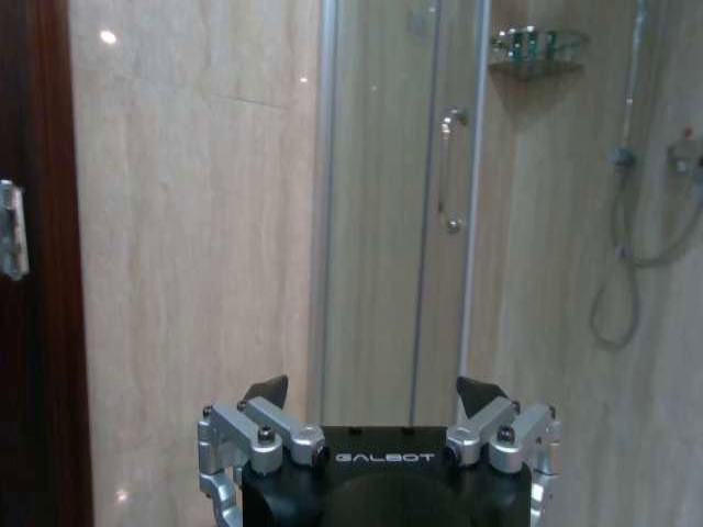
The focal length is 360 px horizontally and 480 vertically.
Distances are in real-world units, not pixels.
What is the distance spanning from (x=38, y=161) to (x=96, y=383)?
0.340 metres

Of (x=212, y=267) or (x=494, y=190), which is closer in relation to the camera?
(x=212, y=267)

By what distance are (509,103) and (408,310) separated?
2.908 ft

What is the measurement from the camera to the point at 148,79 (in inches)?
28.63

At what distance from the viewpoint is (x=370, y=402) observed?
820mm

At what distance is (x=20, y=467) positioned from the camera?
78.2 cm

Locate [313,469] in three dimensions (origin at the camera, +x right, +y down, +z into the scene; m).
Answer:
(-0.015, 0.053, 0.126)

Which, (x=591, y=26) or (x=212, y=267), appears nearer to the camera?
(x=212, y=267)

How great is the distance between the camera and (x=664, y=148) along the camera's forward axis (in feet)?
3.240

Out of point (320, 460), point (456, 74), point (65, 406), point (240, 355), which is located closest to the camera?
point (320, 460)

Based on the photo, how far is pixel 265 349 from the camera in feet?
3.042

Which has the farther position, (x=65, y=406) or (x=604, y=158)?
(x=604, y=158)

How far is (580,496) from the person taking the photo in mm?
1188

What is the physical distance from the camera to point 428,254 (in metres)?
0.655

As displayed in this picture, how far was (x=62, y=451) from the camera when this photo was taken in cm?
71.4

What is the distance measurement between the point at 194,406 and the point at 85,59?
584mm

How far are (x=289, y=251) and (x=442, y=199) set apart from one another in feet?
1.464

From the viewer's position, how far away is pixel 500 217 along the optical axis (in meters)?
1.340

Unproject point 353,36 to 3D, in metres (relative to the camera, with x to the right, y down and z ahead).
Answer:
(-0.007, -0.408, 0.849)

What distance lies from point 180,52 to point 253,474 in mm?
810

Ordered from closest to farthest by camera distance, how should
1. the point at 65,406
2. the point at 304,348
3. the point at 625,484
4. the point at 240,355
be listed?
the point at 65,406, the point at 240,355, the point at 304,348, the point at 625,484

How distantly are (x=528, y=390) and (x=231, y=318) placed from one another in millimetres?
1065

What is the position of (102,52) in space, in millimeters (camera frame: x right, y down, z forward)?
(-483, -308, 685)
